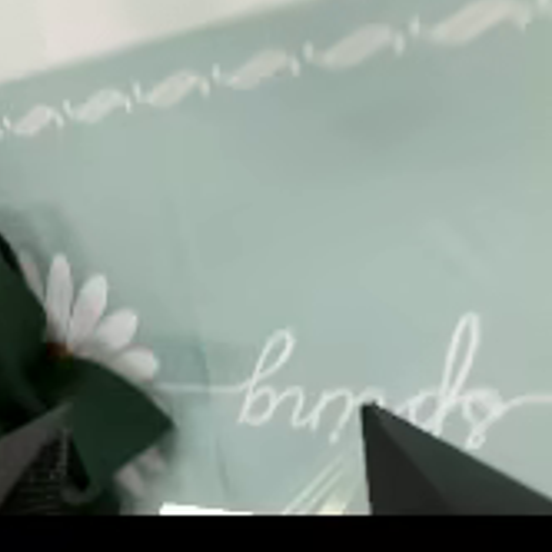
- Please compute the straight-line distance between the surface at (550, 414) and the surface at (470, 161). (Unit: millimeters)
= 80
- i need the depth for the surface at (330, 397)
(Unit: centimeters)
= 27.6
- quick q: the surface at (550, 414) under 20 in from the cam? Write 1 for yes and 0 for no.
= 1
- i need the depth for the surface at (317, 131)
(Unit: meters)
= 0.255
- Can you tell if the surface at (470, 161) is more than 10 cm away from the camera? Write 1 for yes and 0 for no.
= 1
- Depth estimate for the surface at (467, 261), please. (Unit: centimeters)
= 24.2
